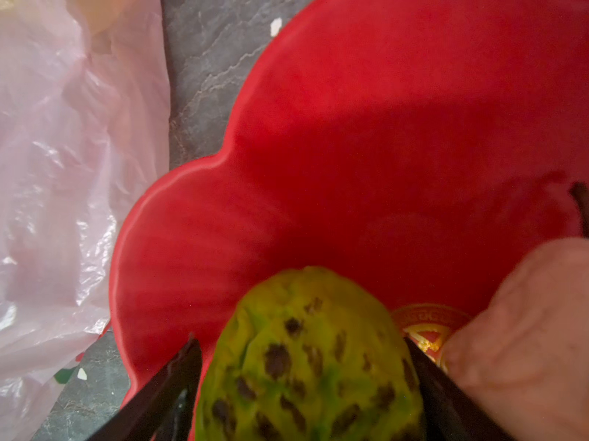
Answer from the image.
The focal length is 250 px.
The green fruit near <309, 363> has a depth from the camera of 0.06 m.
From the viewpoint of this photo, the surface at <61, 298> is 0.10 m away.
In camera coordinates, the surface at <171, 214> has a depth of 0.09 m.
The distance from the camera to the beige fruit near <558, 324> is 0.07 m.
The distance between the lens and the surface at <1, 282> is 0.09 m.
